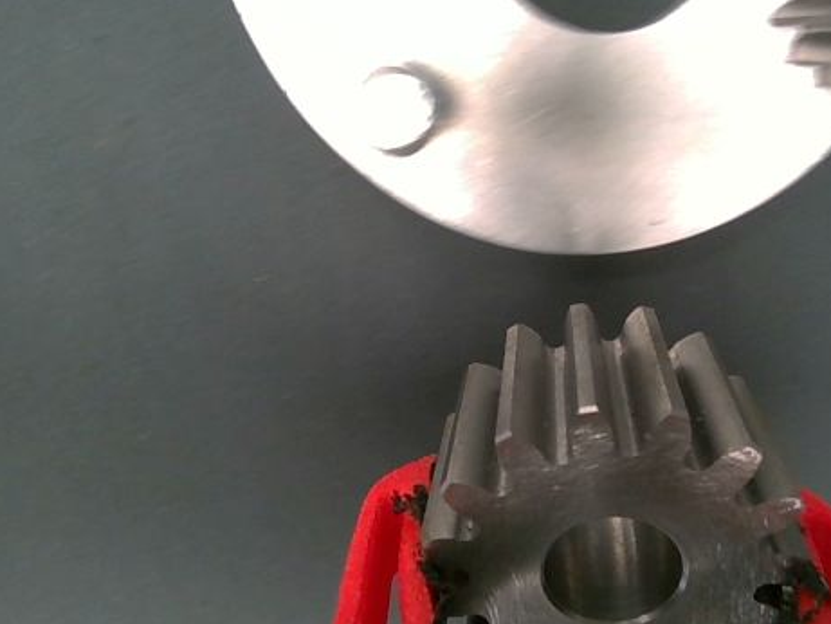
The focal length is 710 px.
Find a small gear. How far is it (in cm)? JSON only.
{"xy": [574, 518], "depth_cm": 7.5}
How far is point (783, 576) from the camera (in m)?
0.076
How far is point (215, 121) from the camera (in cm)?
13.9
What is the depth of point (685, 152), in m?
0.146
